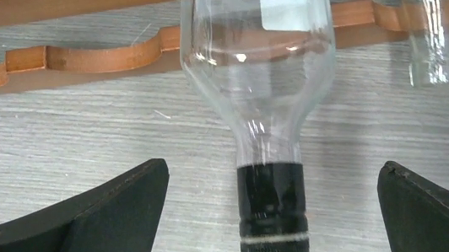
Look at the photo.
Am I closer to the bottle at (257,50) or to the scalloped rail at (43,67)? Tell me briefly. The nearer one: the bottle.
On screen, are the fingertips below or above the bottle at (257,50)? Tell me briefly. In the shot, the fingertips are below the bottle at (257,50).
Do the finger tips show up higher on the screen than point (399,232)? Yes.
